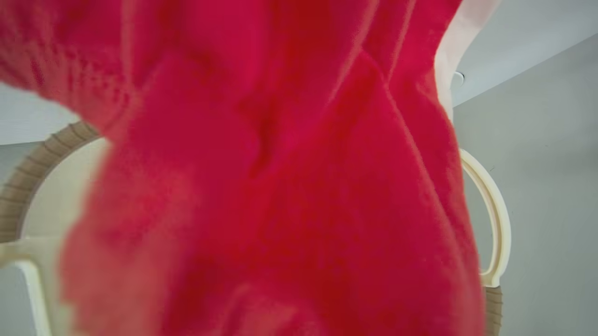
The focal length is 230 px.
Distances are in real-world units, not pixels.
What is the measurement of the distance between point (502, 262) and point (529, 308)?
12.83 inches

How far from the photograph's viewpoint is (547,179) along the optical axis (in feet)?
1.281

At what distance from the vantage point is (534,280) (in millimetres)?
339

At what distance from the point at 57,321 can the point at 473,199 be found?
477 millimetres

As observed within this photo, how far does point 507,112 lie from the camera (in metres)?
0.397

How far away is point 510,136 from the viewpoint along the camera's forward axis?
15.20 inches

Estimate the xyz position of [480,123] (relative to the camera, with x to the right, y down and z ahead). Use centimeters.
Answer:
(30.7, -6.6, 37.3)

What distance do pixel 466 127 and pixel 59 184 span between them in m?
0.474

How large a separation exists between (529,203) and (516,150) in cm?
9.2

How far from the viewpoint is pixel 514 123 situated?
1.299 feet

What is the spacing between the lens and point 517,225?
13.81 inches

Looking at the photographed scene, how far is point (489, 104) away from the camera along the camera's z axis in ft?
1.276

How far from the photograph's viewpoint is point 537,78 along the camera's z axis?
44.5cm

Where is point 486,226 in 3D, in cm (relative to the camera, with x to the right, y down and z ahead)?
(29.3, 9.8, 34.4)

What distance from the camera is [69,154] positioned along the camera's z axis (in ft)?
0.381

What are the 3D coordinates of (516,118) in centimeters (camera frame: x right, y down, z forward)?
(40.0, -8.2, 40.0)
